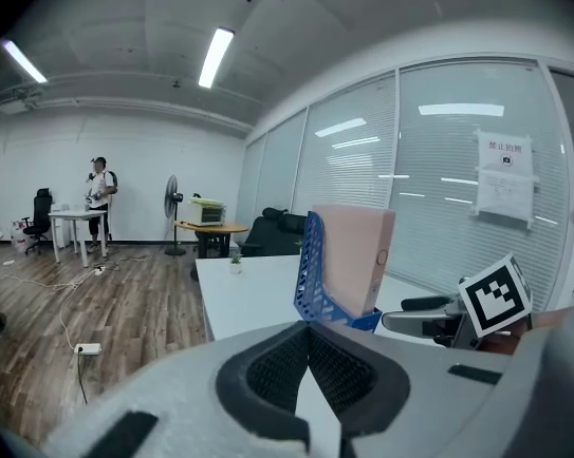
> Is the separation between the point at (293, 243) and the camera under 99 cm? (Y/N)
N
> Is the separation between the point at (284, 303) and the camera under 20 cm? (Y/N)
N
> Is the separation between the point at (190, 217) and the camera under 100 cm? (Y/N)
N
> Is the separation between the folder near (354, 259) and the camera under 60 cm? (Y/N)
Y
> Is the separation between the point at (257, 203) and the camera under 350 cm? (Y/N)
Y
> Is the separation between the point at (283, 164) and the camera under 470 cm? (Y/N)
Y
